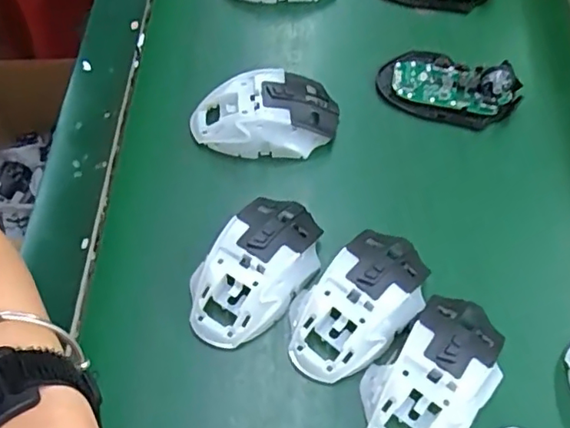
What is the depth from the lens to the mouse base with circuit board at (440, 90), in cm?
48.2
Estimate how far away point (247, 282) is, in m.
0.368
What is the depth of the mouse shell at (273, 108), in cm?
45.6
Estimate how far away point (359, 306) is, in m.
0.362
